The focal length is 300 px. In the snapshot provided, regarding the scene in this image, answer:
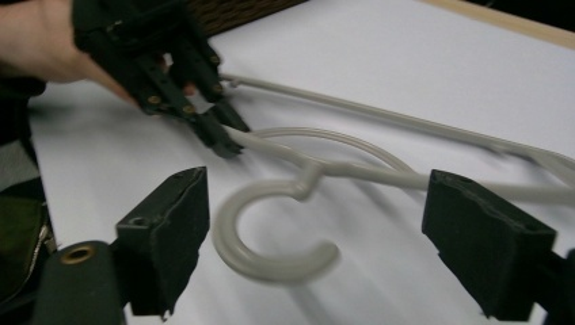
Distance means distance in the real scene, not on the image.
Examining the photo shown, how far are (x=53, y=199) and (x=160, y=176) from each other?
8.5 cm

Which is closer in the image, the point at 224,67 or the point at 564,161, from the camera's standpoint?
the point at 564,161

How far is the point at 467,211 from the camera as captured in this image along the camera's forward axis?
0.264 ft

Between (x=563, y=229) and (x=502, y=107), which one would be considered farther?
(x=502, y=107)

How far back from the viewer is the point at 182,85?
0.233 metres

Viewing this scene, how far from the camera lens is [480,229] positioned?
76 millimetres

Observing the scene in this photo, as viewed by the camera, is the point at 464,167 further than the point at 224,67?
No

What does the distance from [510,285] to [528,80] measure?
0.312 m

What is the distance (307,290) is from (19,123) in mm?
342

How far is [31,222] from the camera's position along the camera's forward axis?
0.262 meters

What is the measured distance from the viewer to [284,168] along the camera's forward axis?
0.784 ft

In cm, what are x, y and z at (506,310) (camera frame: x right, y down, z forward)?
(5.3, 3.6, 7.1)

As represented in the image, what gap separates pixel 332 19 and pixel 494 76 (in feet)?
0.712

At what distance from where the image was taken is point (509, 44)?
33.7 centimetres

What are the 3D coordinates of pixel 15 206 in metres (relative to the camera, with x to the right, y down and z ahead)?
(-0.247, 0.040, 0.267)

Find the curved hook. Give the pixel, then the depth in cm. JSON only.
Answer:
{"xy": [259, 266], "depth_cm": 18.6}

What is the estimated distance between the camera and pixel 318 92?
11.96 inches

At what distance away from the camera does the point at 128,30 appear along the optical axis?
0.620 ft
